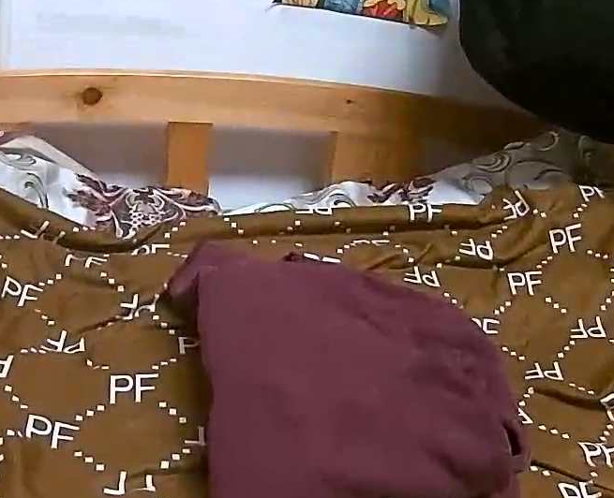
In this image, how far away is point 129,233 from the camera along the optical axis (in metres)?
0.67

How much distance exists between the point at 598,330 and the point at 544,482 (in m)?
0.20

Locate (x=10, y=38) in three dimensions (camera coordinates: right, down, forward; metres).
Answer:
(-0.312, -0.247, 0.700)

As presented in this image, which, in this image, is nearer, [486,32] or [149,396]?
[149,396]

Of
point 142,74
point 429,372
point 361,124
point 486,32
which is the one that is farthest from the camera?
point 361,124

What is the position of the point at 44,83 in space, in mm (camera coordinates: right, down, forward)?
(-260, -179, 669)

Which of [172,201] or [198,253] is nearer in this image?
[198,253]

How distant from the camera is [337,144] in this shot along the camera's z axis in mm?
803

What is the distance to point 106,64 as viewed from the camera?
0.75m

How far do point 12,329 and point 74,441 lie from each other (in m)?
0.13

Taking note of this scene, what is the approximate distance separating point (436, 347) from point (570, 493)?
13.4 cm

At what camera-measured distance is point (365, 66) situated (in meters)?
0.85

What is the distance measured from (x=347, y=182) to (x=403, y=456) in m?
0.50

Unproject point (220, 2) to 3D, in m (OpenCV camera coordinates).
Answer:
(-0.088, -0.290, 0.772)

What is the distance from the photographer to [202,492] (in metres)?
0.37

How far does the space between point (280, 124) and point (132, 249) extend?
24.4 cm

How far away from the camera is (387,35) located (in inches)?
33.57

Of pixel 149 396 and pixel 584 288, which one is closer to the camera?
pixel 149 396

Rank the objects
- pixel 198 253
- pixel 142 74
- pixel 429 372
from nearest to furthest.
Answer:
pixel 429 372
pixel 198 253
pixel 142 74

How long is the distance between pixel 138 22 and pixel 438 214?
390mm

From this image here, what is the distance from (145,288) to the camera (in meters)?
0.55

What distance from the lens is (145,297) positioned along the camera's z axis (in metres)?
0.54

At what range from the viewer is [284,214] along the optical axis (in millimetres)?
643
